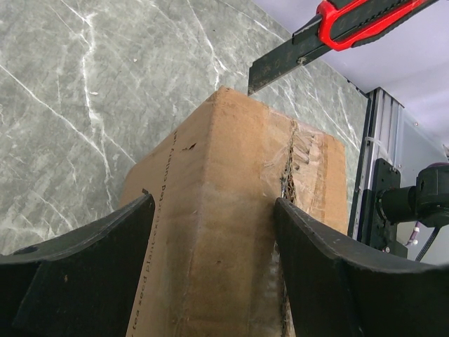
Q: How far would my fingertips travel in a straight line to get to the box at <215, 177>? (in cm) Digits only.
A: 2.3
